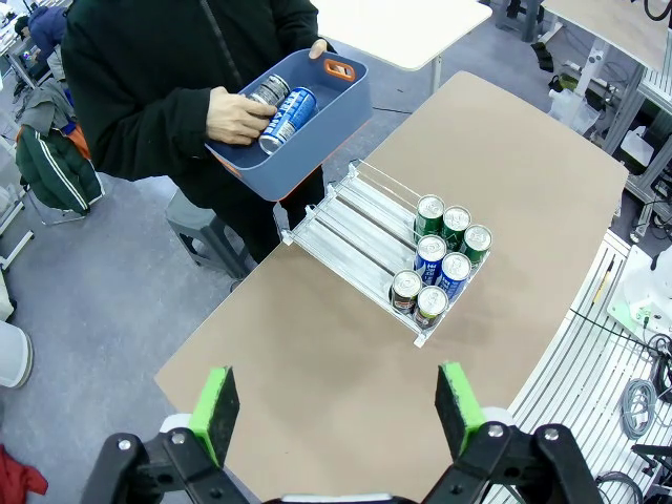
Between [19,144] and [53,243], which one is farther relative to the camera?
[53,243]

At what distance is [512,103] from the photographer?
3.127ft

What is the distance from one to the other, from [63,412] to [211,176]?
1771 mm

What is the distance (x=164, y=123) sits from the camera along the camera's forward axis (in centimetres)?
58.4

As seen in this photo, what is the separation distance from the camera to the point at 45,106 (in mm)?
1465

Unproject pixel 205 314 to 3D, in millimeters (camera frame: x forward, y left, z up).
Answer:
(1743, 645, -291)

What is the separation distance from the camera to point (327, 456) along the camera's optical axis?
2.113 ft

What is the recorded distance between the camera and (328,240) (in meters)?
0.827

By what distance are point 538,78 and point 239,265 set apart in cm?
237.1

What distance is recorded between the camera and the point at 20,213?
7.379ft

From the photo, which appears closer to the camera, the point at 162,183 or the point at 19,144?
the point at 19,144

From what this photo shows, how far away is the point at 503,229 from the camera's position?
795mm

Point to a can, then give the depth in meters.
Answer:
(275, 91), 0.642 meters

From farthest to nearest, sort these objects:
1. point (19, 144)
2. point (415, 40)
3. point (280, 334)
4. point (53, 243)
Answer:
1. point (53, 243)
2. point (19, 144)
3. point (415, 40)
4. point (280, 334)

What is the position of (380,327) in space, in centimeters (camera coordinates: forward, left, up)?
(74.1, -8.5, -14.5)

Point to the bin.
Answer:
(338, 105)

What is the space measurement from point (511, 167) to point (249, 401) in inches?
32.07

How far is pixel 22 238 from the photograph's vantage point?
208.5cm

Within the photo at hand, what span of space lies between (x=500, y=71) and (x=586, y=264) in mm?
2126

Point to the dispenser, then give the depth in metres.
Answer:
(352,221), 0.840 metres
